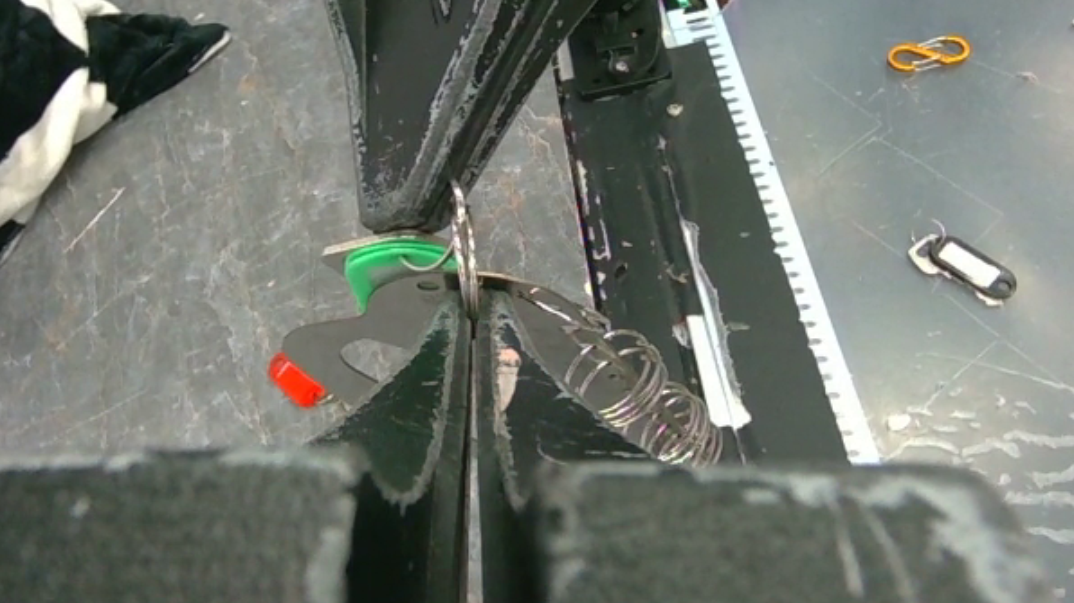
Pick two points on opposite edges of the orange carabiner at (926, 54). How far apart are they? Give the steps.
Real span: about 5.5 cm
Edge pixels: (887, 61), (971, 47)
Span in the image = sqrt((971 - 887)^2 + (61 - 47)^2) = 85 px
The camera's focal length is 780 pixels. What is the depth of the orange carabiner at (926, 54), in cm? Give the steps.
Depth = focal length * real span / span in the image = 780 * 5.5 / 85 = 50.5 cm
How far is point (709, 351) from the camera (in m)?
0.456
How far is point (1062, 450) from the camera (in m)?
0.386
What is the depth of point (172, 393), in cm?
52.8
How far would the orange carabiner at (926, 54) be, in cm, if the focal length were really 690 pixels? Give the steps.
Depth = focal length * real span / span in the image = 690 * 5.5 / 85 = 44.6 cm
